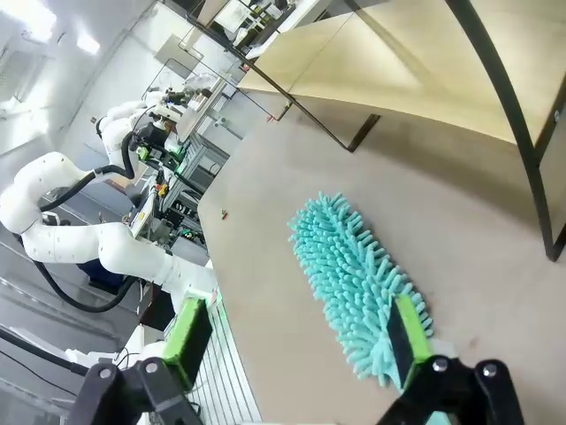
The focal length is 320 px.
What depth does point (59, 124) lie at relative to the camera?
4.504 m

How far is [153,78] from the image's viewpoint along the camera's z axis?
5625 mm

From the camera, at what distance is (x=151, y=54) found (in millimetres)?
5432

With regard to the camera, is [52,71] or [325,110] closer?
[325,110]

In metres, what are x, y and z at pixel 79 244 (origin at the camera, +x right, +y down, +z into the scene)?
(-0.588, 0.076, 0.790)

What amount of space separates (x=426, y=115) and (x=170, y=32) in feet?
22.230

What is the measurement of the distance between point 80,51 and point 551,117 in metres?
5.124

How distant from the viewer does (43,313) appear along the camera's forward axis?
306.9 cm

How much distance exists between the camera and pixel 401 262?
0.373 m

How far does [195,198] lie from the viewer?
256.5 centimetres

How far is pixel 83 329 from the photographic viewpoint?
3452mm

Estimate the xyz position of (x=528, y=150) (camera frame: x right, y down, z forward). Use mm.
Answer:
(140, -39, 141)

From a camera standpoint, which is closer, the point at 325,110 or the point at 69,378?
the point at 325,110

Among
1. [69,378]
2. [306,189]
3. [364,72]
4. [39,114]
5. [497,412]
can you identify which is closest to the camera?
[497,412]

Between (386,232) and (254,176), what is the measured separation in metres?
0.496

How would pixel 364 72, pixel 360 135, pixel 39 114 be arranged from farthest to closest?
pixel 39 114 > pixel 360 135 > pixel 364 72

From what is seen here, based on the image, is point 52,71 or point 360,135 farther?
point 52,71

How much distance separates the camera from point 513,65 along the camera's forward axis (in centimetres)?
16.9

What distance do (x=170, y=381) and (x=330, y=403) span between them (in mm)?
328

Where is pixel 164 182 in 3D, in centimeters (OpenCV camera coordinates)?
(-93.7, -28.0, 238.7)

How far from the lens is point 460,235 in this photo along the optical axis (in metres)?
0.325

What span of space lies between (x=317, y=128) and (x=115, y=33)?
566.3 cm

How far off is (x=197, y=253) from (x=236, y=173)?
1.848 m
